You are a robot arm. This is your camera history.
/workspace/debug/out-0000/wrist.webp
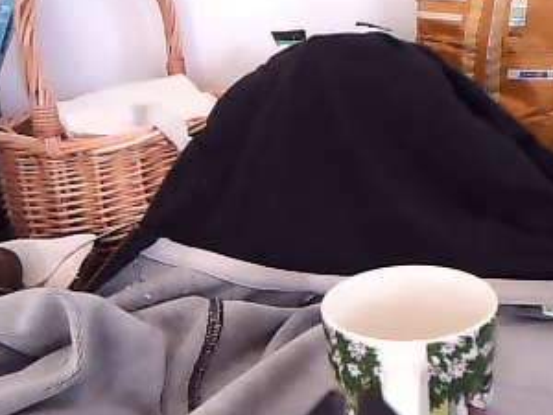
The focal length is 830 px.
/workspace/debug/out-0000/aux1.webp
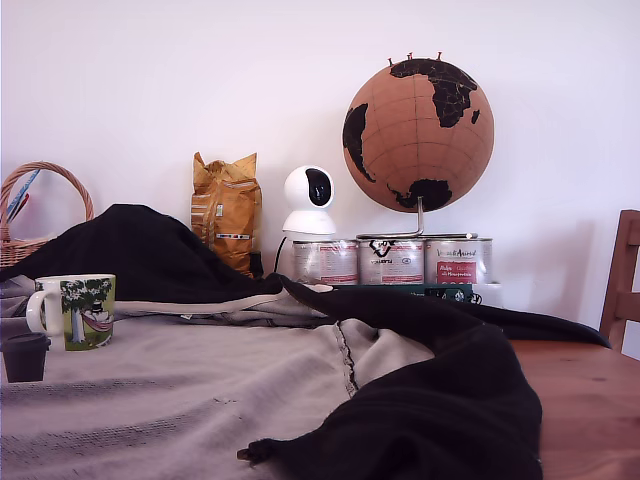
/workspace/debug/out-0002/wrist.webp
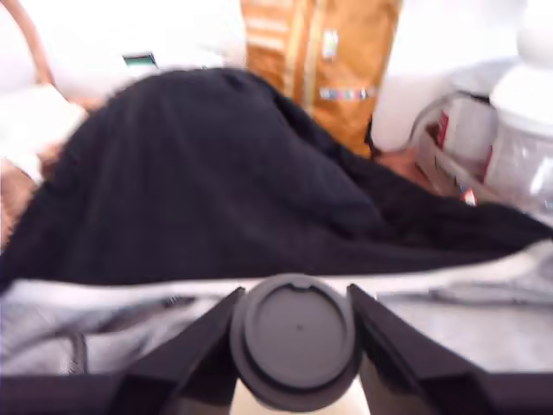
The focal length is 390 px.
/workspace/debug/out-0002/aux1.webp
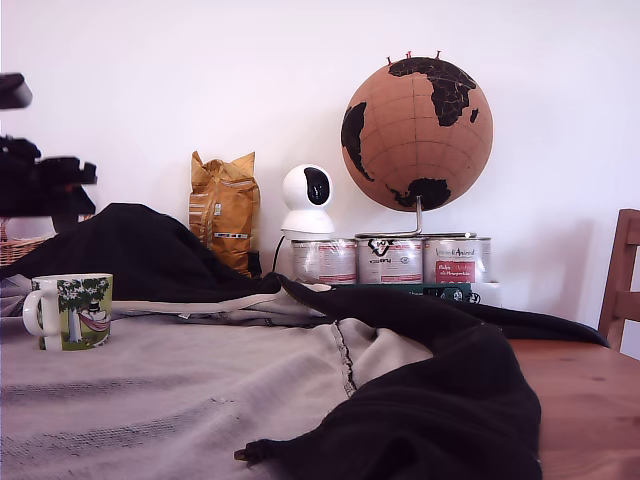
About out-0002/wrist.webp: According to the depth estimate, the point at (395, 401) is 87mm from the camera.
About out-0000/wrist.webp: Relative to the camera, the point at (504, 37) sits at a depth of 645mm.
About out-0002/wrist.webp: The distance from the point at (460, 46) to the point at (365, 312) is 460mm.
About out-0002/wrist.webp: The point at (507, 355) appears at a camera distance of 276mm.
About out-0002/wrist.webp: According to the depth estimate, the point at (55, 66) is 440mm from the camera.
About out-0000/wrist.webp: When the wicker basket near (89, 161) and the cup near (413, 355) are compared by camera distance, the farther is the wicker basket.
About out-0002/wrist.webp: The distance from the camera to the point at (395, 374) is 86mm.
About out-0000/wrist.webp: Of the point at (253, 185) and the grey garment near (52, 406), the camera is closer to the grey garment near (52, 406).
